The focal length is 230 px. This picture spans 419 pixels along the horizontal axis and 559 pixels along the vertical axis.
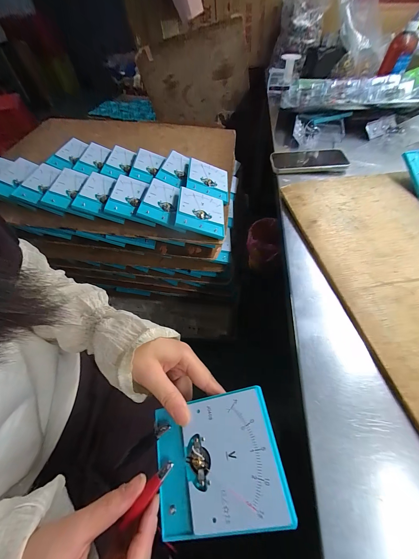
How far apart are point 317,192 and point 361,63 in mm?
827

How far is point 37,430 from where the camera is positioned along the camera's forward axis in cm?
29.2

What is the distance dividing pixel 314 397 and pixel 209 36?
1.27 m

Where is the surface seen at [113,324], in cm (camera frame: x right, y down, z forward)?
(-10.4, 4.9, 24.6)

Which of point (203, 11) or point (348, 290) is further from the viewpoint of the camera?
point (203, 11)

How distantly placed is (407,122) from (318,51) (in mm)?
421

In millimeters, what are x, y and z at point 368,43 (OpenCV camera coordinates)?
(534, -791, 765)

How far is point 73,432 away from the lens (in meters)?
0.35

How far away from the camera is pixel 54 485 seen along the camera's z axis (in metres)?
0.22

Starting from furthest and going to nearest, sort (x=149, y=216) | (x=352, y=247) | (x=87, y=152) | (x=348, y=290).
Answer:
(x=87, y=152), (x=149, y=216), (x=352, y=247), (x=348, y=290)

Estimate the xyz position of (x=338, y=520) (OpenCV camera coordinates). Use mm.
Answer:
(106, 197, 187)

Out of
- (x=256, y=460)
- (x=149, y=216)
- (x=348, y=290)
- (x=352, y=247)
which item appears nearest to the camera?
(x=256, y=460)

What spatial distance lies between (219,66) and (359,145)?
855 millimetres

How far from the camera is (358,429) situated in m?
0.22

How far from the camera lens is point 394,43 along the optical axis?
662 mm

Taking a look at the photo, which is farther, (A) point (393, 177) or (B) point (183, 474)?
(A) point (393, 177)

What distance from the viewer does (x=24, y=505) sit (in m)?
0.20

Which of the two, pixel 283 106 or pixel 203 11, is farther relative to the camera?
pixel 203 11

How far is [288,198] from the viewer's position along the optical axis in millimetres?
416

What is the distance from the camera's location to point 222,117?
1.09 meters

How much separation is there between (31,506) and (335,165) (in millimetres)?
659

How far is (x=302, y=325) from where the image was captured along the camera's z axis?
286mm

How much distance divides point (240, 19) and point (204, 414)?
108.6 centimetres
